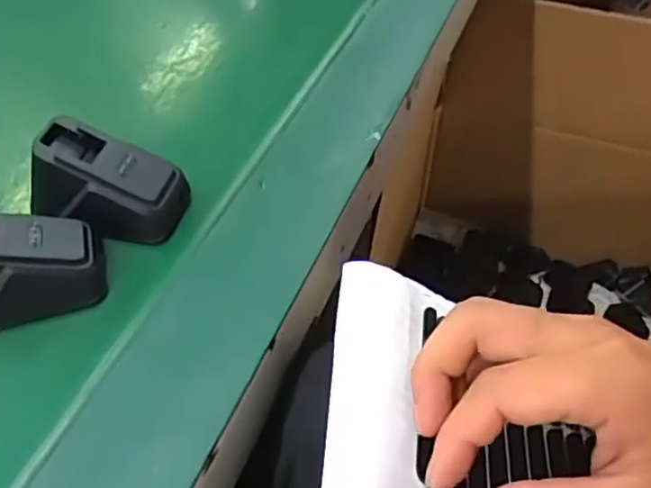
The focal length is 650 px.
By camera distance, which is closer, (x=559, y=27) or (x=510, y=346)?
(x=510, y=346)

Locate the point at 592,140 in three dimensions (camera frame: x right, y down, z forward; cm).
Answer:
(35.9, -13.9, 86.2)

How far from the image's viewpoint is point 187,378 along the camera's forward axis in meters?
0.261

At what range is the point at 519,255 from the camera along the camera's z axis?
980 mm

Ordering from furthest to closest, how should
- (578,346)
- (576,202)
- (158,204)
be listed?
(576,202) → (158,204) → (578,346)

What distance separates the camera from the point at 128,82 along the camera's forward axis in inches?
50.06

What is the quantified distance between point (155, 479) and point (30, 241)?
0.114 m

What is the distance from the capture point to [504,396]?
217mm

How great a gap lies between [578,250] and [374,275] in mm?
816

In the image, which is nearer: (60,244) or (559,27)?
(60,244)

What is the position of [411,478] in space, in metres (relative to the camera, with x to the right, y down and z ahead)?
(0.032, 0.087, 0.239)

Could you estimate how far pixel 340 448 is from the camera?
0.755 ft

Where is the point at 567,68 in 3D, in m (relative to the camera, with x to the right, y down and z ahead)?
(0.294, -0.213, 0.778)

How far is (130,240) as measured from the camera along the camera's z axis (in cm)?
30.7

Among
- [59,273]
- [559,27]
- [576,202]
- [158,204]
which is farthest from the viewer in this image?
[576,202]

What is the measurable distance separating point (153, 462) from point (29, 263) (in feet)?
0.322

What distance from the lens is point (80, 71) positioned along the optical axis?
1.107 metres

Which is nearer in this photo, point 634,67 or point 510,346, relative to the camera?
point 510,346

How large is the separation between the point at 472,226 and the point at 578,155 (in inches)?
7.96

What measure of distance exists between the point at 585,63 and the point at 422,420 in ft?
2.163

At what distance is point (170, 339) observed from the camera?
0.897 ft

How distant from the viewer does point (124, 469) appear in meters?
0.227

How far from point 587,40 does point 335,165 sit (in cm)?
54.5
